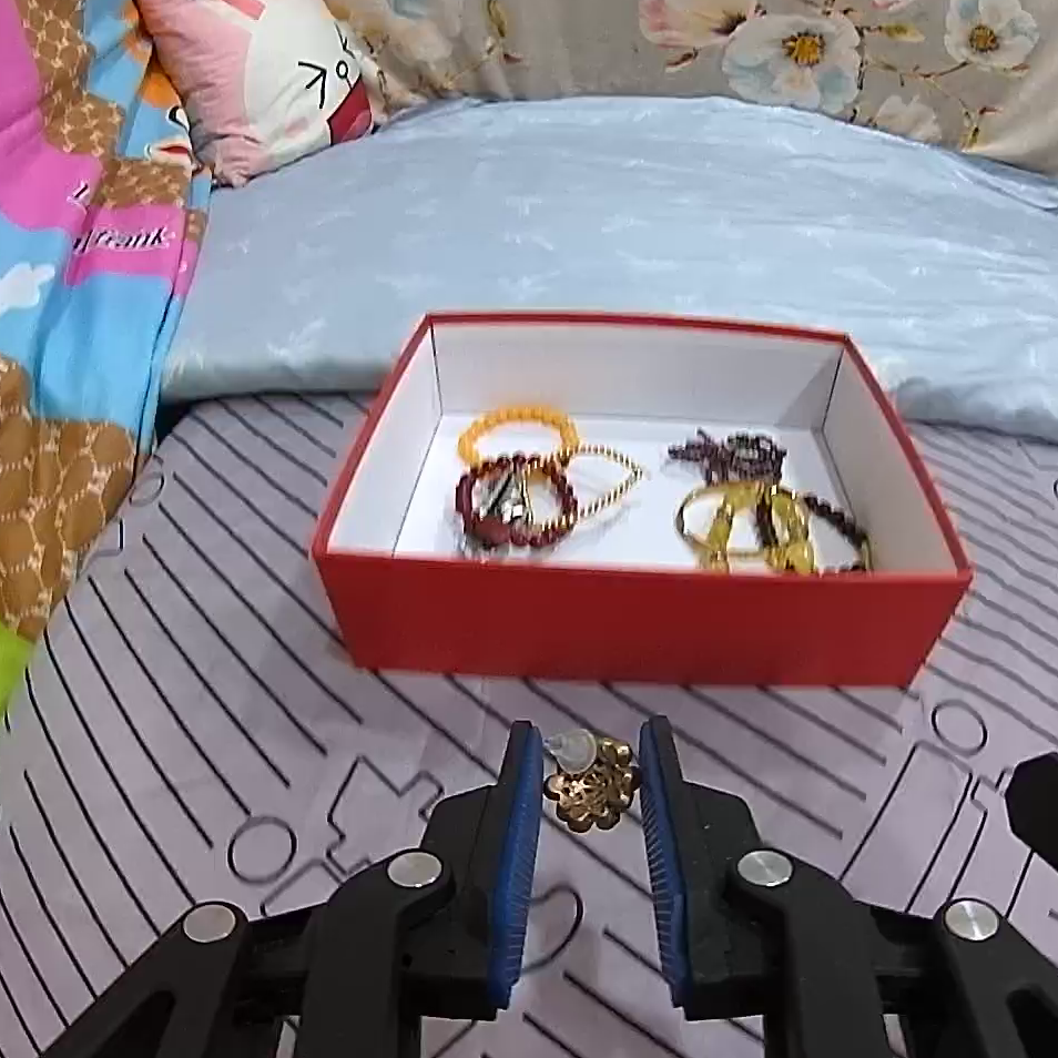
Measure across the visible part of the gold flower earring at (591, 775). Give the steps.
Real size ~ 1.9 cm
Edges: (591, 731), (591, 831)
Size in the image = 831 - 731 = 100 px
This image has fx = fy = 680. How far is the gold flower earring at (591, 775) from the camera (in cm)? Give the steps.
Depth = focal length * real size / size in the image = 680 * 1.9 / 100 = 12.9 cm
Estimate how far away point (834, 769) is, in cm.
23.0
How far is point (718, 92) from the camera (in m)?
0.891
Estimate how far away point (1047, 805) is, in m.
0.101
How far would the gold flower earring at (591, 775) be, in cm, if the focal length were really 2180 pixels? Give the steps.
Depth = focal length * real size / size in the image = 2180 * 1.9 / 100 = 41.4 cm
